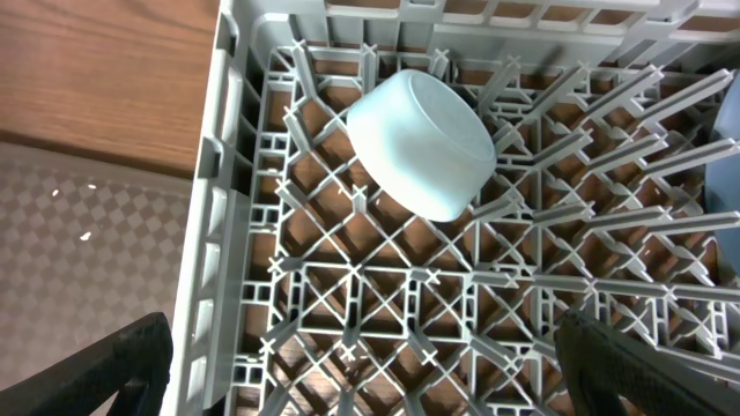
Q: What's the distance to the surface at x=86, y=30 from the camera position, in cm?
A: 37.6 cm
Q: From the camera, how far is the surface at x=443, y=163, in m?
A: 0.241 m
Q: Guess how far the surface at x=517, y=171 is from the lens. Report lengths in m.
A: 0.342 m
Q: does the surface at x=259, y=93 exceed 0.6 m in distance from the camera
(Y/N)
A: N
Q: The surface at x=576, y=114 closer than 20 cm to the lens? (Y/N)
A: N
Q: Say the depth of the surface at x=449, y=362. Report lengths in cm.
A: 31.4 cm
